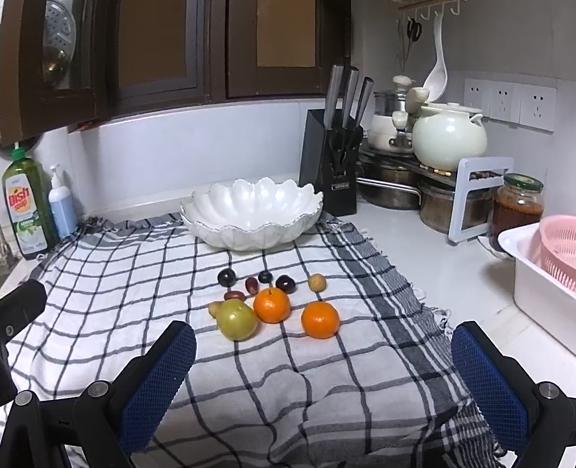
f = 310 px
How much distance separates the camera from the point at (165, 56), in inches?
~28.2 inches

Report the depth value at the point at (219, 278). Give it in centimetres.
~45.8 centimetres

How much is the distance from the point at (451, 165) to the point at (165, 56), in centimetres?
~77.0 centimetres

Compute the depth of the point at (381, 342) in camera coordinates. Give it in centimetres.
~33.2 centimetres

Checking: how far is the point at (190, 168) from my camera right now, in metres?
~0.726 metres

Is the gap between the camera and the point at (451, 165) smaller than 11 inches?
no

